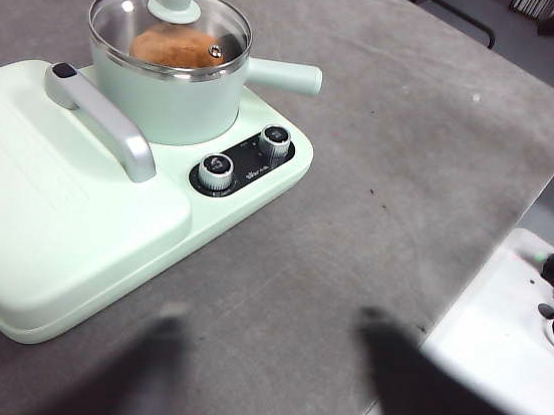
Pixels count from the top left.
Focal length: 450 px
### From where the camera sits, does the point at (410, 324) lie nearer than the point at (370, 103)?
yep

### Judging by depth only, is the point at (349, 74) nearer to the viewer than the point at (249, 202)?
nope

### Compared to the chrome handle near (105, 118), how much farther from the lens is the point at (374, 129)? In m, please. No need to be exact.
My estimate is 0.28 m.

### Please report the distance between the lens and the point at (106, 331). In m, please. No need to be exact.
0.39 m.

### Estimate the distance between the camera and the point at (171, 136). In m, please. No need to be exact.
The depth is 0.46 m.

